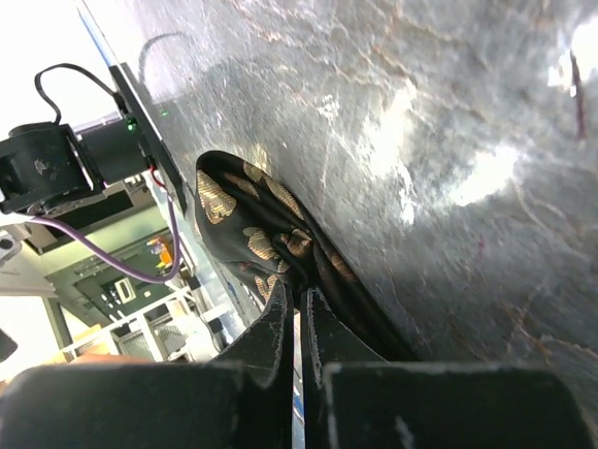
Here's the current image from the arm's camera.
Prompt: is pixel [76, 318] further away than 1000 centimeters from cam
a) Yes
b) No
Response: b)

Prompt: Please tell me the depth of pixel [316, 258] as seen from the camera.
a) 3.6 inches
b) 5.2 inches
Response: b)

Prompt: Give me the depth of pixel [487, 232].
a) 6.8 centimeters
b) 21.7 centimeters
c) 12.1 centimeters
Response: a)

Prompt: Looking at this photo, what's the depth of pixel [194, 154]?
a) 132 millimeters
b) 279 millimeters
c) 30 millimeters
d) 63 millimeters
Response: b)

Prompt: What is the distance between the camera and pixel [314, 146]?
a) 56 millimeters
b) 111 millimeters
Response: b)

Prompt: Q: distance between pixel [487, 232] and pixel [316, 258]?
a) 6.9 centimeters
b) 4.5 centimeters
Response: a)

